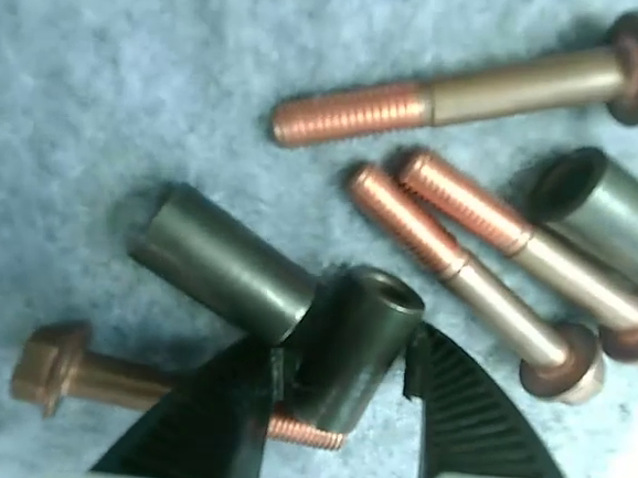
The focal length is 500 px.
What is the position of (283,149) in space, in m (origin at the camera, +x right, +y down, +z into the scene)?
(-0.007, -0.018, 0.100)

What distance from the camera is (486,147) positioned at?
103 mm

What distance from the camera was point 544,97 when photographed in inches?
3.53

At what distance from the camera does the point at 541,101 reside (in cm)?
9.0

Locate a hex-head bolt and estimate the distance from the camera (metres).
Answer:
[55, 371], 0.102 metres

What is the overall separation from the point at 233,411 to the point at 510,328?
0.062 meters

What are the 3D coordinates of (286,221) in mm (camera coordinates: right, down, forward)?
(-7, -4, 106)

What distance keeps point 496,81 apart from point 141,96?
0.065 meters

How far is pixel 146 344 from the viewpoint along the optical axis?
0.115 meters

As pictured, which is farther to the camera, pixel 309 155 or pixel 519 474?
pixel 309 155

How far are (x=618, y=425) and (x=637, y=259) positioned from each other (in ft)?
0.205

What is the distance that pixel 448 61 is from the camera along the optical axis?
0.096m

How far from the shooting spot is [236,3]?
0.090 metres

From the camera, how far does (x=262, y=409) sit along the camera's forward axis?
103 mm

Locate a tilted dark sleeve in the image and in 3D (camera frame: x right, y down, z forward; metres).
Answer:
[354,346], at (0.008, 0.023, 0.104)

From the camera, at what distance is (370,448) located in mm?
132

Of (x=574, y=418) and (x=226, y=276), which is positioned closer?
(x=226, y=276)

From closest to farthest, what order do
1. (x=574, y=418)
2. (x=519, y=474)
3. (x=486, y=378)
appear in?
(x=519, y=474)
(x=486, y=378)
(x=574, y=418)
